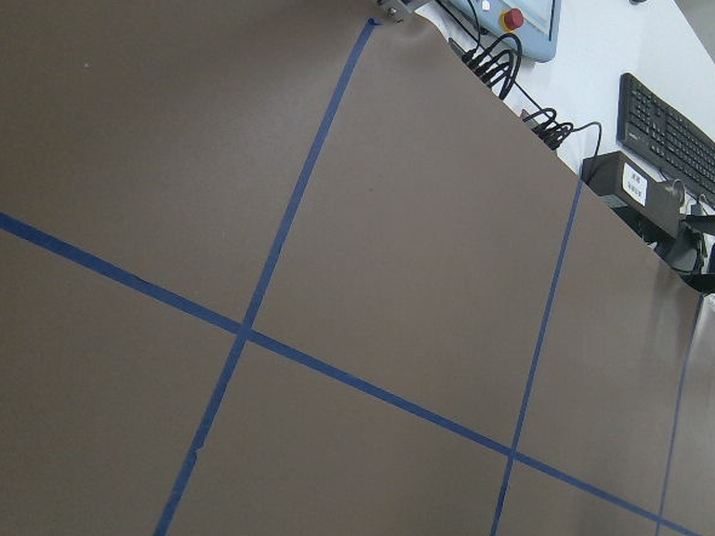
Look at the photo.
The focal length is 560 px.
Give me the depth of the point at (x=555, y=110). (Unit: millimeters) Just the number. 855
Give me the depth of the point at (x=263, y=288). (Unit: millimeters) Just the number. 501
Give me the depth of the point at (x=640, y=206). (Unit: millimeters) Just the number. 989
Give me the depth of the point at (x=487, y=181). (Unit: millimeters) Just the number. 689
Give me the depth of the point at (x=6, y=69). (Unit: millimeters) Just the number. 391
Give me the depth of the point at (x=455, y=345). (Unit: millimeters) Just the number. 642
